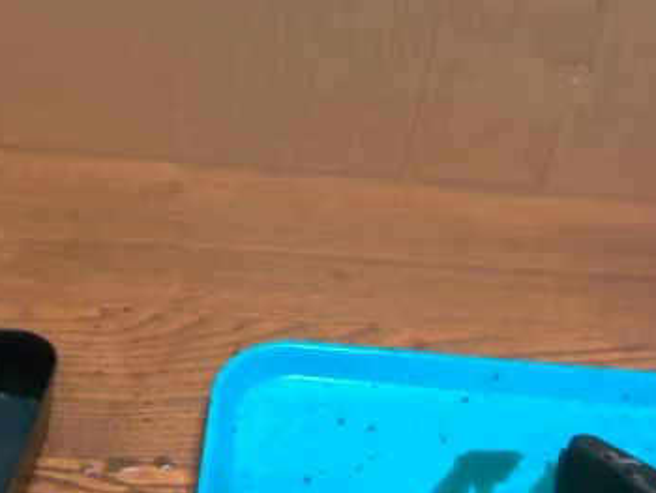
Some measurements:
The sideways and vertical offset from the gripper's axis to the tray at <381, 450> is 6 cm right and 16 cm down.
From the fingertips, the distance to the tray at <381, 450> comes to 23 cm.
